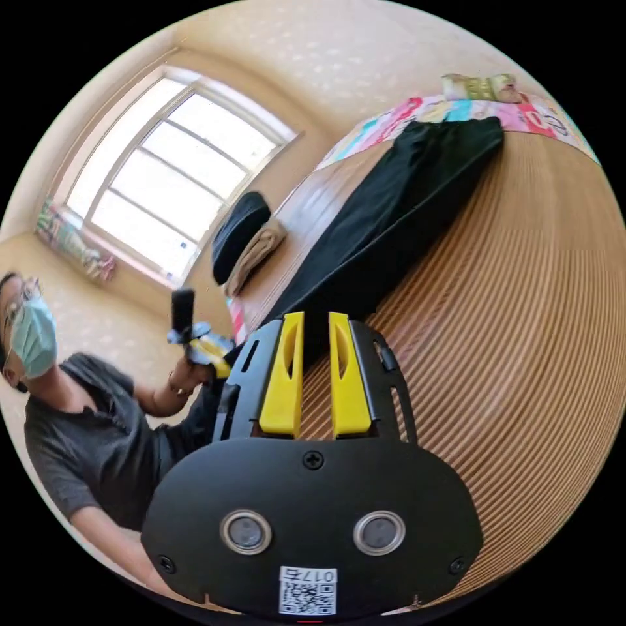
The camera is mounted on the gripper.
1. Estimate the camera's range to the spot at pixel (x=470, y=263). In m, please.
0.19 metres
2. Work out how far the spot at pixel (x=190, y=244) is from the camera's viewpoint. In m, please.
1.53 metres
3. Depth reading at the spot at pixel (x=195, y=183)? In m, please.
1.31 metres
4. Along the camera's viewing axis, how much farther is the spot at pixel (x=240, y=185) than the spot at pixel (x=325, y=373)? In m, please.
1.19 metres
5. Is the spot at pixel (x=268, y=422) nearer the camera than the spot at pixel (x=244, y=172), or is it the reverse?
the spot at pixel (x=268, y=422)
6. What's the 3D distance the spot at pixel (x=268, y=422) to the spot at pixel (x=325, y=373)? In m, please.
0.25 metres
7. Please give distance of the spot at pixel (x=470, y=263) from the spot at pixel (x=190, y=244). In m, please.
2.11 metres
